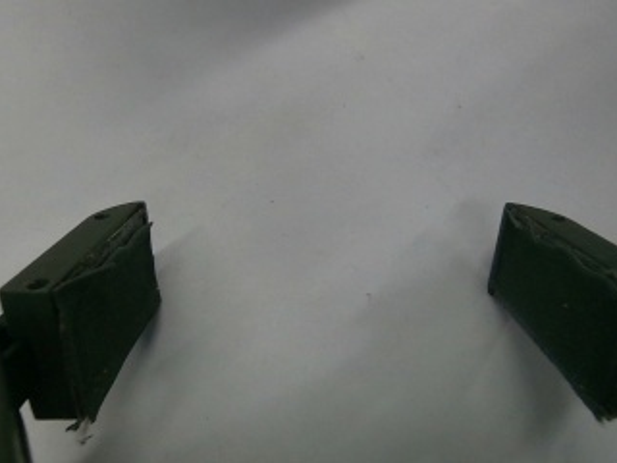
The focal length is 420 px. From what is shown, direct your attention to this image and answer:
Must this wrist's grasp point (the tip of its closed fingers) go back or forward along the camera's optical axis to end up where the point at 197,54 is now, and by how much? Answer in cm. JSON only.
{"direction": "forward", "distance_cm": 2.2}

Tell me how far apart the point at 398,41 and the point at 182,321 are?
11.2cm

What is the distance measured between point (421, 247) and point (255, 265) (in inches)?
1.67

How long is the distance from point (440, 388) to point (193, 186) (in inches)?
3.11

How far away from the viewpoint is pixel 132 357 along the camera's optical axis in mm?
93

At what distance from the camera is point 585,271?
6.8 centimetres

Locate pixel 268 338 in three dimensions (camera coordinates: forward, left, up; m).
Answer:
(0.096, 0.009, -0.025)

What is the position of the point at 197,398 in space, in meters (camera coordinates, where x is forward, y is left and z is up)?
(0.090, 0.024, -0.036)

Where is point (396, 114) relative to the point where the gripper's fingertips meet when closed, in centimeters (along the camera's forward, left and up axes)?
(1.5, -1.9, 3.7)

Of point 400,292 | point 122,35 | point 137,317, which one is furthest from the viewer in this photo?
point 122,35

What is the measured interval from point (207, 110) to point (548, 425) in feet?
0.387

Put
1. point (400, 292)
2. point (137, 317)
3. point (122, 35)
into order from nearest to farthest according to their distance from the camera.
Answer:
point (137, 317)
point (400, 292)
point (122, 35)

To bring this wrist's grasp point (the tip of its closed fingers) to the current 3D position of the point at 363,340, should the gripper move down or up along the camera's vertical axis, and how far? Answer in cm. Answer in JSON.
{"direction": "down", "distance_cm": 2.3}

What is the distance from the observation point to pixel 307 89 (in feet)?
0.425

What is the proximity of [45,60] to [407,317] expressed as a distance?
13.5 cm

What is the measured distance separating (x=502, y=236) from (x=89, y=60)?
131 mm

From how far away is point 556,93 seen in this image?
133 mm

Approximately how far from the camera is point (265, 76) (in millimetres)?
131

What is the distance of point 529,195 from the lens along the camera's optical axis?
0.380 feet

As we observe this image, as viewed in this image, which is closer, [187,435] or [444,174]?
[187,435]

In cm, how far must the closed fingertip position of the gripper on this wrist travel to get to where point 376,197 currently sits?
1.6

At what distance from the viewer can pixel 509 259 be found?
87mm

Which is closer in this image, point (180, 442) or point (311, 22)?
point (180, 442)

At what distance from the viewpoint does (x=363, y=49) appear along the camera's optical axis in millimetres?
138

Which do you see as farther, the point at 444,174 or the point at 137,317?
the point at 444,174

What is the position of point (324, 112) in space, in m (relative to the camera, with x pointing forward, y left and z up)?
(0.126, -0.005, 0.036)

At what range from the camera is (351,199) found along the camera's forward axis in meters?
0.113
